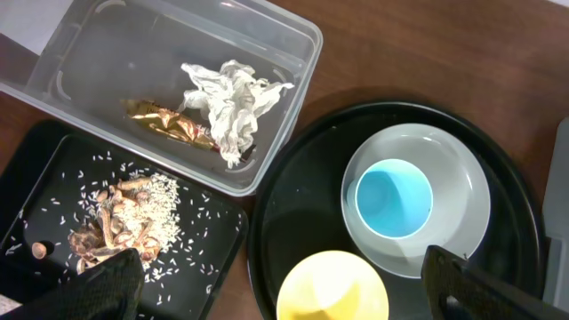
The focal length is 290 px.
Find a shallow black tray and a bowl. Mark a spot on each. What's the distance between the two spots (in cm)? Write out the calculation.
Shallow black tray: at (297, 223), depth ≈ 36.1 cm
Bowl: at (413, 142), depth ≈ 37.7 cm
Offset in the image plane ≈ 18.4 cm
Depth offset = 37.7 - 36.1 = 1.6 cm
Straight-line distance = √(offset in the image plane² + depth offset²) = √(18.4² + 1.6²) = 18.5 cm
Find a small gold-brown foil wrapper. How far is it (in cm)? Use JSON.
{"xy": [164, 121], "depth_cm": 33.9}
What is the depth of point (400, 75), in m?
0.396
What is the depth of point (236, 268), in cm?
35.2
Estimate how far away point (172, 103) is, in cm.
36.6
